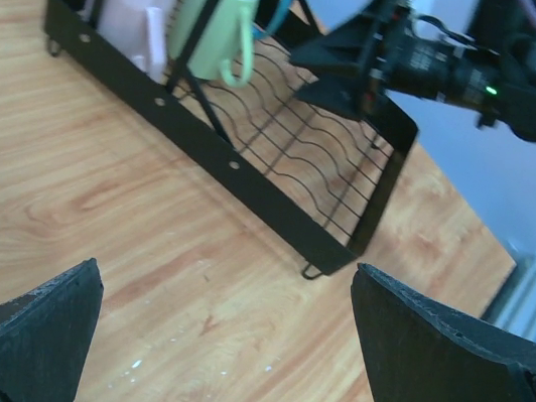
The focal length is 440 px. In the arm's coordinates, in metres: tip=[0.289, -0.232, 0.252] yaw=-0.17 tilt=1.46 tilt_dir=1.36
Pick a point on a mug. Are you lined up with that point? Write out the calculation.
Mug: at (227, 39)
Where the gripper would land if it went straight down: (101, 394)
Error right in the picture ≈ 0.060 m
Error up in the picture ≈ 0.353 m
Picture right, in the arm's axes = (cos(yaw), sin(yaw)) = (cos(-0.17), sin(-0.17)) = (0.986, -0.169)
Picture up, in the arm's axes = (-sin(yaw), cos(yaw)) = (0.169, 0.986)
Move = error right × picture right + error up × picture up = 0.060 × (0.986, -0.169) + 0.353 × (0.169, 0.986) = (0.119, 0.338) m
Target = tip + move = (0.289, -0.232) + (0.119, 0.338) = (0.408, 0.106) m
Length of the move = √(0.119² + 0.338²) = 0.358 m
Lined up (within 0.02 m)? 0.358 ≥ 0.02, so no
